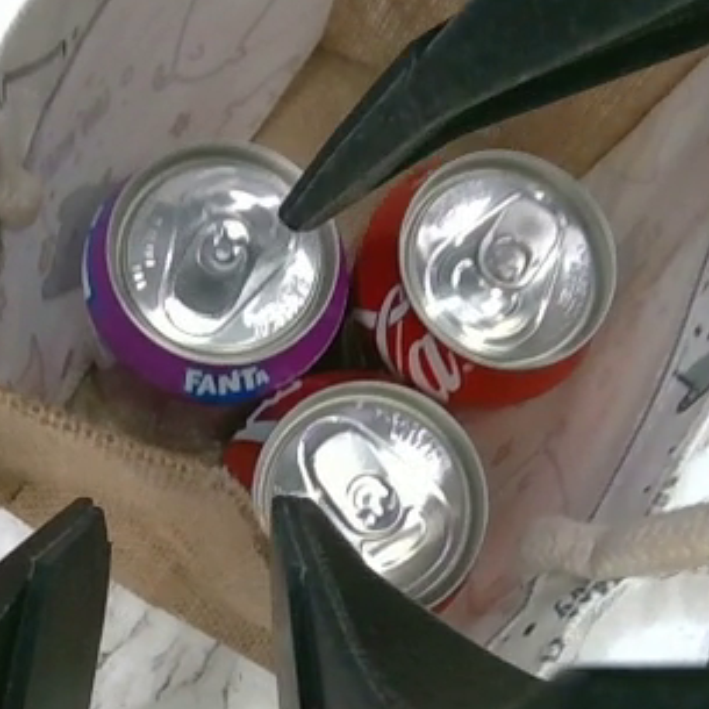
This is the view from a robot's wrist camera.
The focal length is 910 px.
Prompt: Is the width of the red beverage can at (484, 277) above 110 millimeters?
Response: no

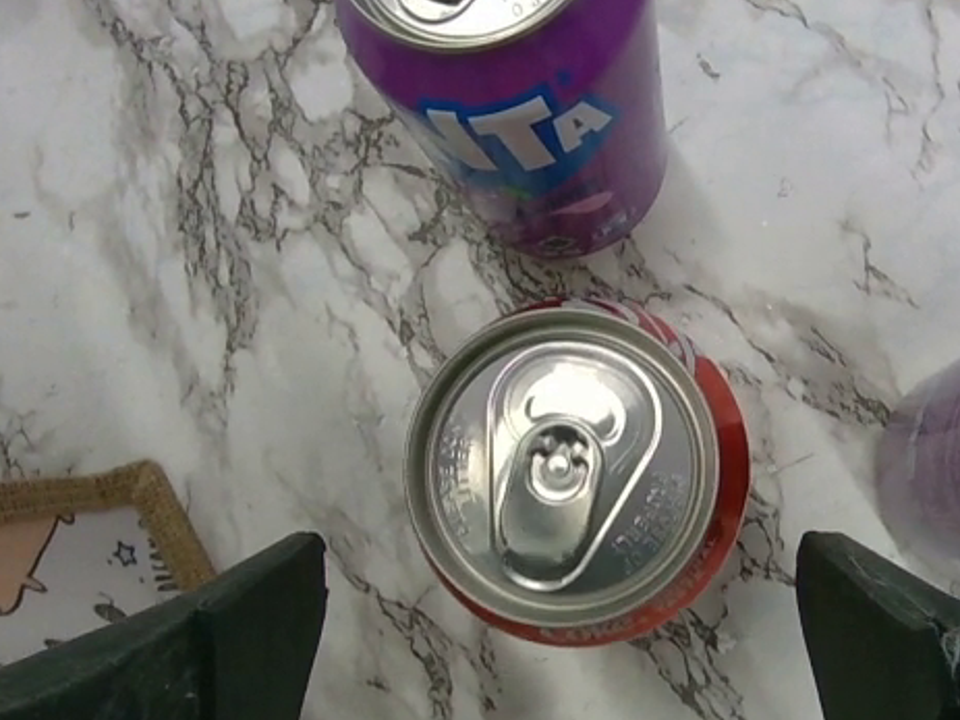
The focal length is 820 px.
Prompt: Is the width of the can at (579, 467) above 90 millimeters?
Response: no

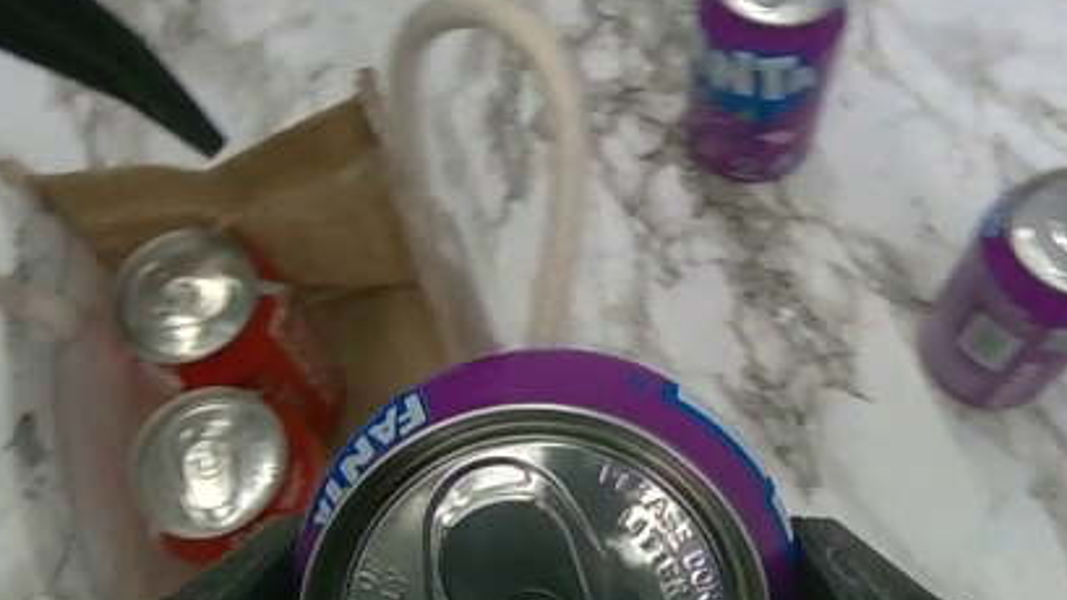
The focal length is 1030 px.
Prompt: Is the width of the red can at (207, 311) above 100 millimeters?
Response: no

